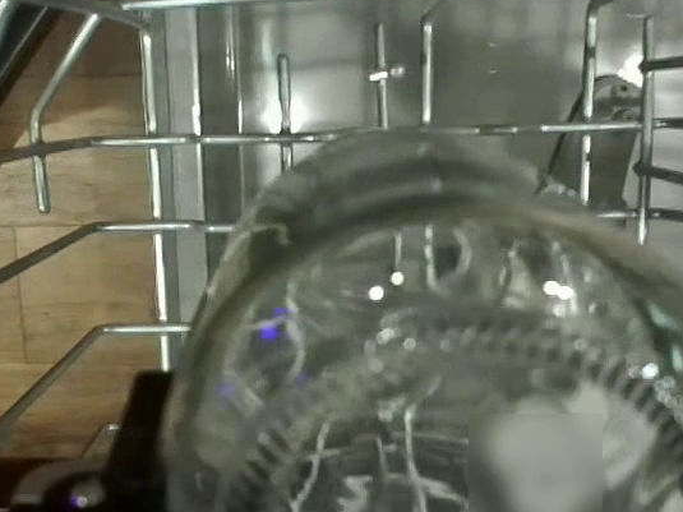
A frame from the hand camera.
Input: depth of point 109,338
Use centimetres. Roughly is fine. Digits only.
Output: 99
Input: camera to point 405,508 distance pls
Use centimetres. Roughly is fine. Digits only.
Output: 12
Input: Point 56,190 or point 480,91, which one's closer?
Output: point 480,91
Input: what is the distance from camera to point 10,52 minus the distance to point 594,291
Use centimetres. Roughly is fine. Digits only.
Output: 74
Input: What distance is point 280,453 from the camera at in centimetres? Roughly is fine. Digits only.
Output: 11
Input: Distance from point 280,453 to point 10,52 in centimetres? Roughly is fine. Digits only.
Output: 83
